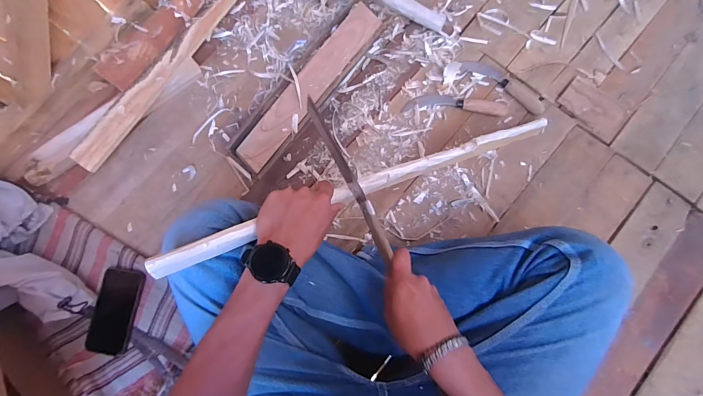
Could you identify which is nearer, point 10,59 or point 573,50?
point 10,59

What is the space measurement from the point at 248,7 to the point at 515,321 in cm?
77.4

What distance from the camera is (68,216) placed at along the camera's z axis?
2.154 feet

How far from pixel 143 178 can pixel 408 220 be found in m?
0.532

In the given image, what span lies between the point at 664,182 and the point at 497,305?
488 millimetres

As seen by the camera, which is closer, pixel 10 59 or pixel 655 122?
pixel 10 59

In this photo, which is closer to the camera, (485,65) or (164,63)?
(164,63)

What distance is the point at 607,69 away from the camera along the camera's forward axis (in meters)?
0.734

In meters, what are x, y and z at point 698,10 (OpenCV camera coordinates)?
(0.728, -0.394, 0.757)

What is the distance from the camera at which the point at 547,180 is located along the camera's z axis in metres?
0.691

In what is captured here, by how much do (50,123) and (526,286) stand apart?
0.910m

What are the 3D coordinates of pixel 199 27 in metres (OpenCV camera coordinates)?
(-0.304, -0.342, 0.696)

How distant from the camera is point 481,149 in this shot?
0.601 m

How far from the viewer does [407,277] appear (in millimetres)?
412

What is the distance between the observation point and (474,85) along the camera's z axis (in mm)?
723

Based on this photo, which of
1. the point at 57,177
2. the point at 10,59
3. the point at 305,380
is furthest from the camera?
the point at 57,177

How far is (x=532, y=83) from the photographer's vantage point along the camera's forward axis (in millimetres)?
735

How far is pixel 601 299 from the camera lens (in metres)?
0.442

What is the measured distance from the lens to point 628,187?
685 mm

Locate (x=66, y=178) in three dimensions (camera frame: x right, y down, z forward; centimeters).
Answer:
(-56.4, -3.8, 68.1)

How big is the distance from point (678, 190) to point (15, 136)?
4.212ft

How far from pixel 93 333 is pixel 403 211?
24.06 inches

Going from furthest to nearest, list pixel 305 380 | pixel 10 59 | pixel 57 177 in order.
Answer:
pixel 57 177 → pixel 10 59 → pixel 305 380
